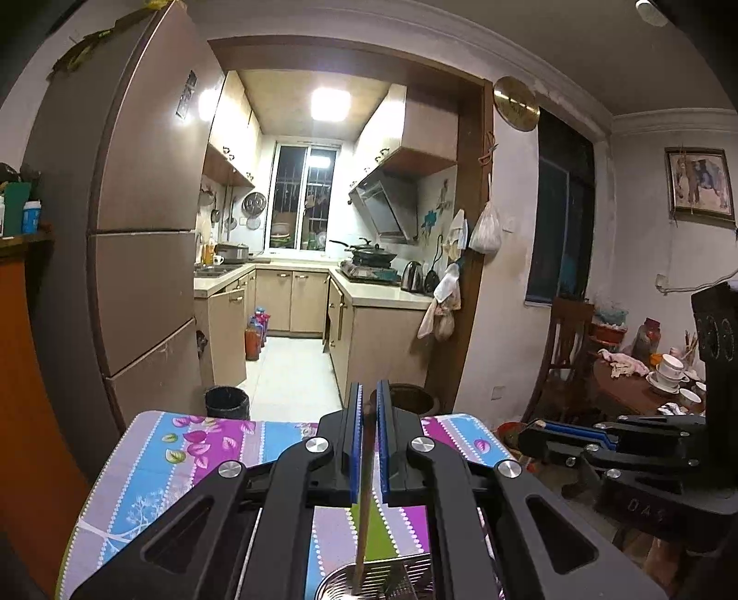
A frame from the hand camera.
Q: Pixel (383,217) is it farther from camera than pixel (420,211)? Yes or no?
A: Yes
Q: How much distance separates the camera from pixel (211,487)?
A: 0.06 m or so.
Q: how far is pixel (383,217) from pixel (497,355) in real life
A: They're about 1.52 m apart.
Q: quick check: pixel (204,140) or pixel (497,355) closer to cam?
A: Pixel (204,140), by the look of it.
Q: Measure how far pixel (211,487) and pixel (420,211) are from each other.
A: Close to 2.20 m.
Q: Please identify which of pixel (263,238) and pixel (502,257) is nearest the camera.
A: Pretty sure it's pixel (502,257).
